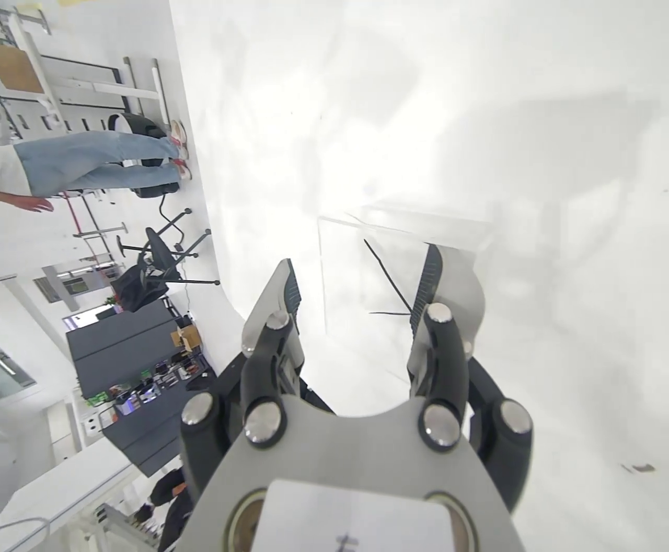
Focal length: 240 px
Of the point at <568, 205> and the point at <196, 288>, the one with the larger depth is the point at <196, 288>.
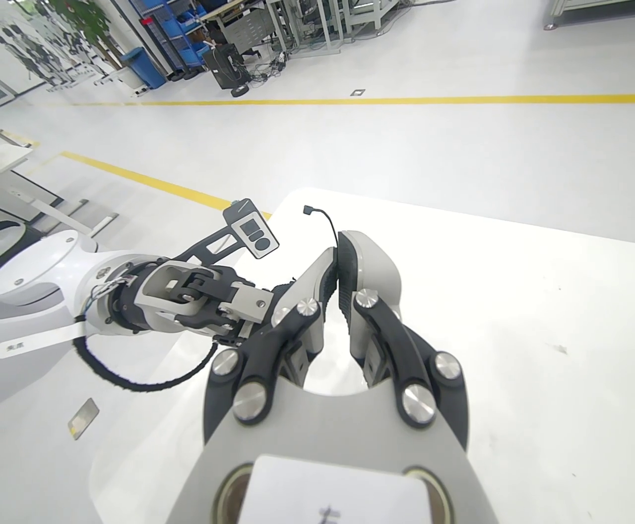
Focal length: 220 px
Of the point at <563, 201> and the point at <151, 78>, the one with the larger depth is the point at <151, 78>.
